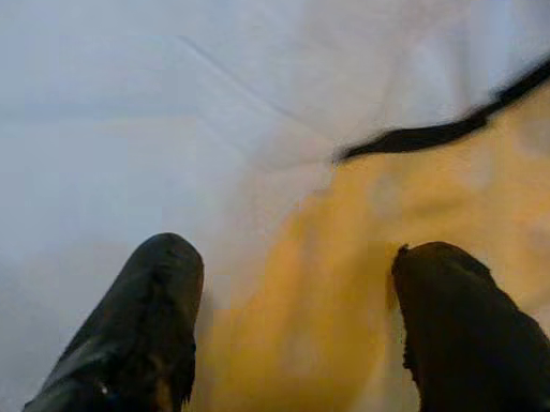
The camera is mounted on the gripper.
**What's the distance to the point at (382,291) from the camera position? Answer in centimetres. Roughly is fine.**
approx. 11 centimetres

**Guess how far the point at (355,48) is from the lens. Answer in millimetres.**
approx. 162 millimetres

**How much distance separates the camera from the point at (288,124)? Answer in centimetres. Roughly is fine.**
approx. 14 centimetres

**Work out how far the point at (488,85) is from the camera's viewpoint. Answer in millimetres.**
approx. 154 millimetres

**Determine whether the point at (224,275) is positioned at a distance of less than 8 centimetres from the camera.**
no

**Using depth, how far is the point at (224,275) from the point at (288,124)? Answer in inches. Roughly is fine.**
approx. 2 inches

